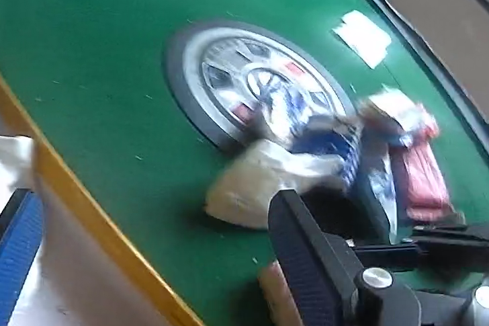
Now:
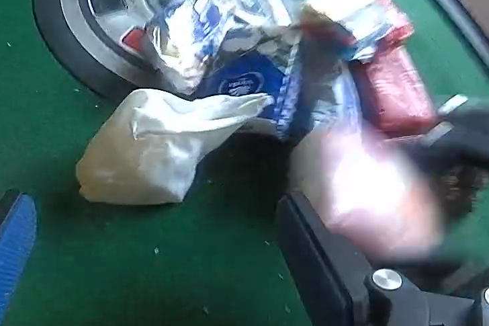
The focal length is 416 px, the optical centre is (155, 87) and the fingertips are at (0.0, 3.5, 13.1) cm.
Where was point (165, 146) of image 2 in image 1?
[278, 182]
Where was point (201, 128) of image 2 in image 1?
[300, 173]
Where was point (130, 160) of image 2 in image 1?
[252, 189]
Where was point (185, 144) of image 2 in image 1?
[289, 183]
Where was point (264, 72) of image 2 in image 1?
[337, 145]
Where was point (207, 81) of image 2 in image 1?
[296, 148]
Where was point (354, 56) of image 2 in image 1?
[400, 142]
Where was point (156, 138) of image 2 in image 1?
[274, 174]
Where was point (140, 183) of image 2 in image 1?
[256, 207]
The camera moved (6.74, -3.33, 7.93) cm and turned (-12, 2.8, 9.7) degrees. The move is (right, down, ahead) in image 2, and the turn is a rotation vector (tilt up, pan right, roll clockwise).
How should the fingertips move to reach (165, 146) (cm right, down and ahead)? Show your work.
In image 1: (278, 182)
Lens distortion: too large to triangulate
Depth by eye ≈ 18.5 cm
Right of the camera = (x − centre x) × depth / focal length = (165 − 155) × 18.5 / 416 = 0.4 cm
Down from the camera = (y − centre y) × depth / focal length = (146 − 87) × 18.5 / 416 = 2.6 cm
Offset = (right, down, depth) − fingertips = (0.4, 2.6, 18.5) − (0.0, 3.5, 13.1) = (0.4, -0.9, 5.4) cm
Between the fingers? no
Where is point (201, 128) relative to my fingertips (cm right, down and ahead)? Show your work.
In image 1: (300, 173)
Lens distortion: too large to triangulate
Depth by eye ≈ 19.4 cm
Right of the camera = (x − centre x) × depth / focal length = (201 − 155) × 19.4 / 416 = 2.1 cm
Down from the camera = (y − centre y) × depth / focal length = (128 − 87) × 19.4 / 416 = 1.9 cm
Offset = (right, down, depth) − fingertips = (2.1, 1.9, 19.4) − (0.0, 3.5, 13.1) = (2.1, -1.6, 6.3) cm
Between the fingers? no
